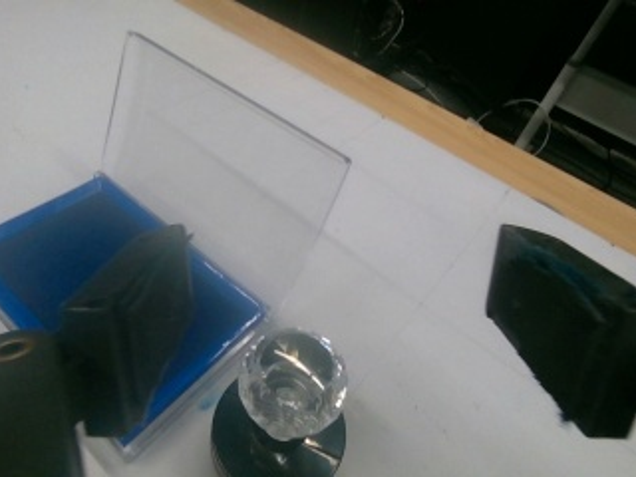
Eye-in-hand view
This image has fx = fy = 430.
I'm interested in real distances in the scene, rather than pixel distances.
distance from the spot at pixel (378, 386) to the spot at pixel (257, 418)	9 cm
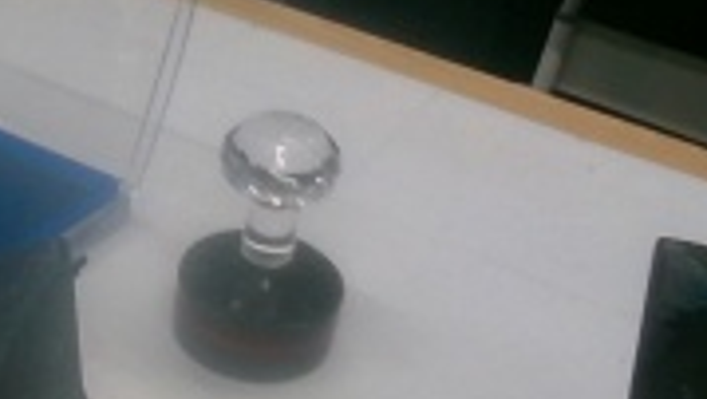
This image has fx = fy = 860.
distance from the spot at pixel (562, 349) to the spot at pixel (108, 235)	17 cm
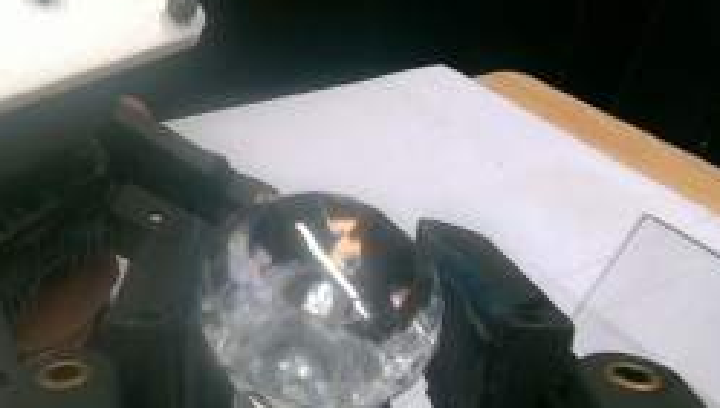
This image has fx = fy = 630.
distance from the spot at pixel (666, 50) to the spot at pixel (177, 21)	143 cm
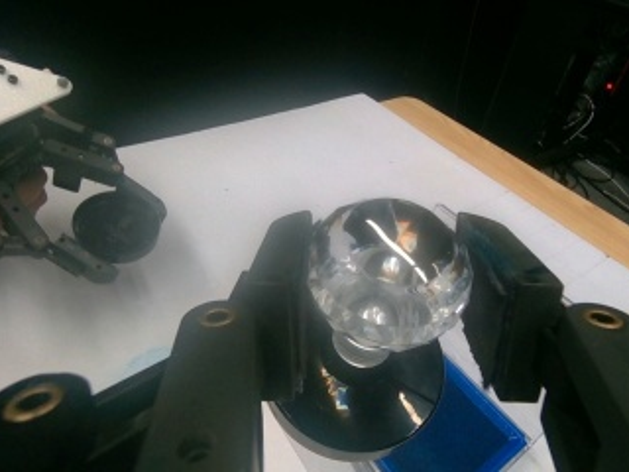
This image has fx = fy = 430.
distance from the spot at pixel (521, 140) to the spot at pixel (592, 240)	122 cm
